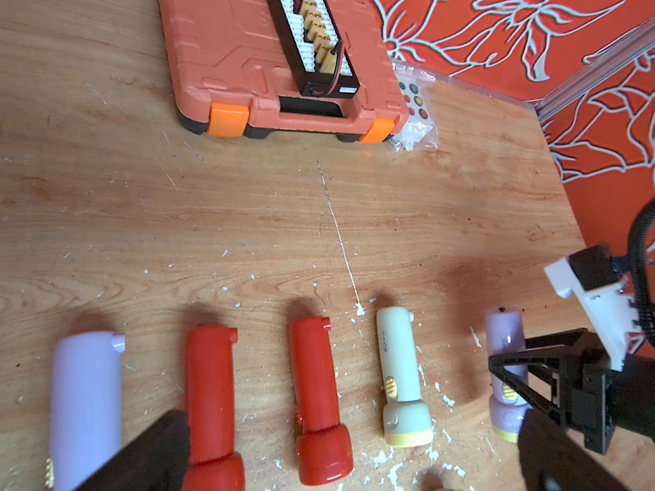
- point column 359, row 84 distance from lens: 35.6 cm
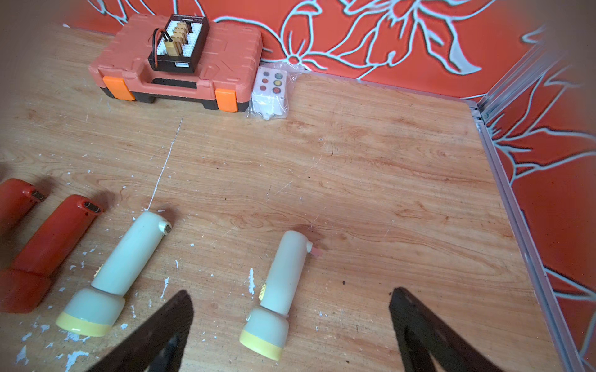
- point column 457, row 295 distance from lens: 27.4 cm
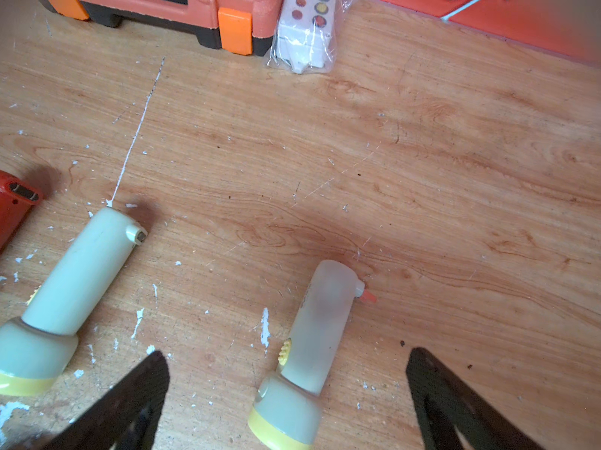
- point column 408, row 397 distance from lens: 21.4 cm
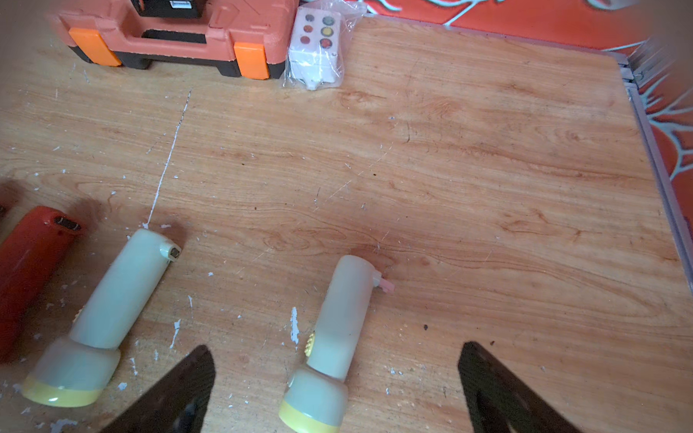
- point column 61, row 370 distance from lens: 17.4 cm
